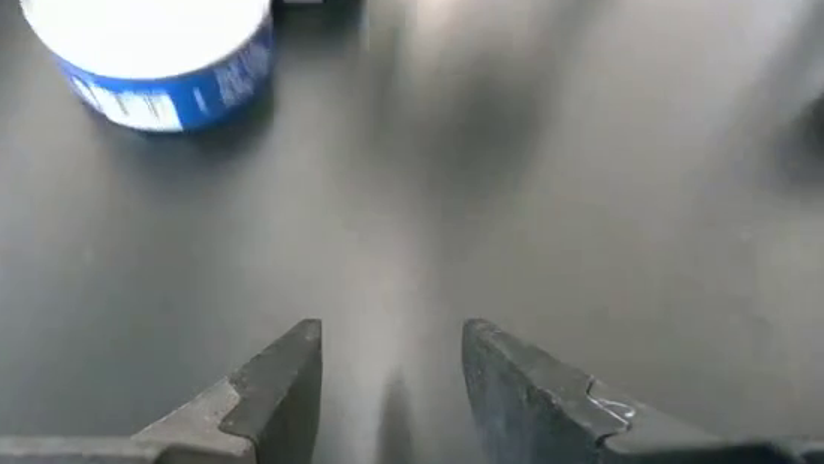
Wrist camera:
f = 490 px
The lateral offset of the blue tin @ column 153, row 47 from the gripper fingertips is 78 millimeters left.
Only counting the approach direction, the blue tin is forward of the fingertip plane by 83 millimeters.
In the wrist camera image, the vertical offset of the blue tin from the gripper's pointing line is 65 millimeters up.
